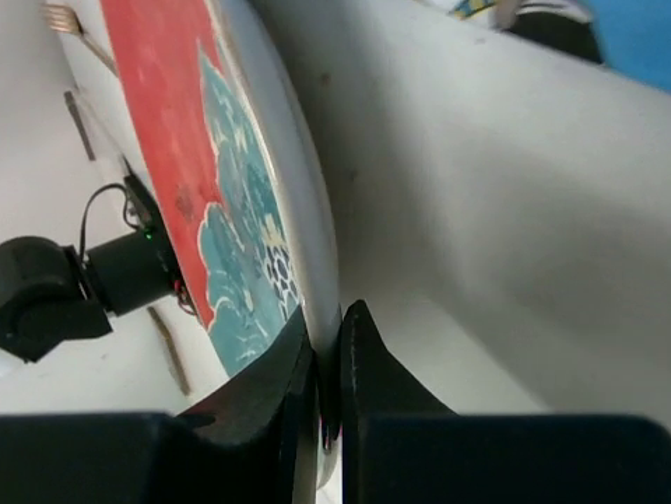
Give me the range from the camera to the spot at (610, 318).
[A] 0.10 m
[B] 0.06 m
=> [A] 0.10 m
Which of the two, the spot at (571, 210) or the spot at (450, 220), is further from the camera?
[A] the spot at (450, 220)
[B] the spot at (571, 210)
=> [A] the spot at (450, 220)
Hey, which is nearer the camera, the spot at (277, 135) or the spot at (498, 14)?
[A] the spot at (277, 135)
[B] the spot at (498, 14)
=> [B] the spot at (498, 14)
